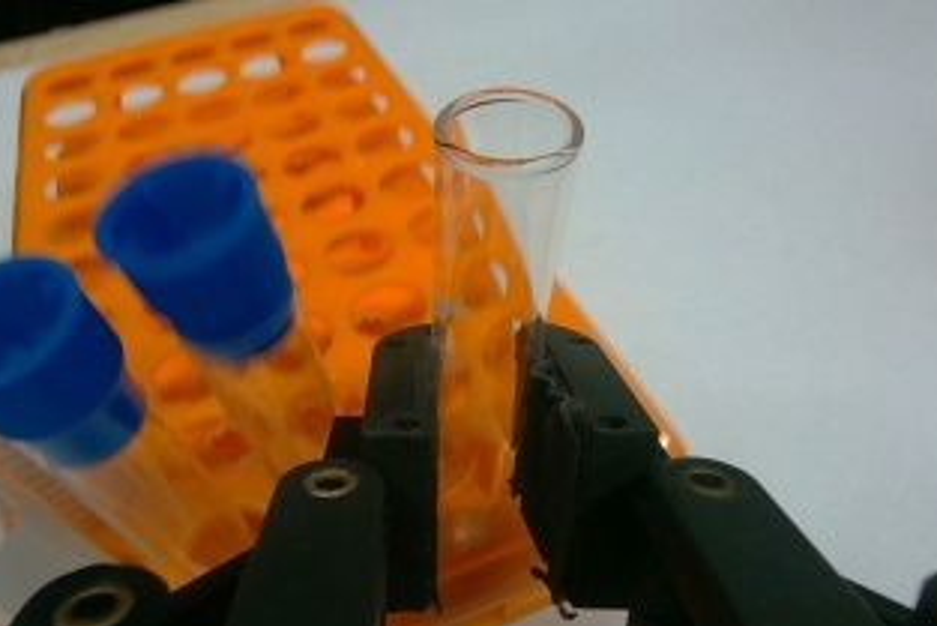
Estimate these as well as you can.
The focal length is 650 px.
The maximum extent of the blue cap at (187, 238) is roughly 2.2 centimeters.
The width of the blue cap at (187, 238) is 1.5 centimeters.
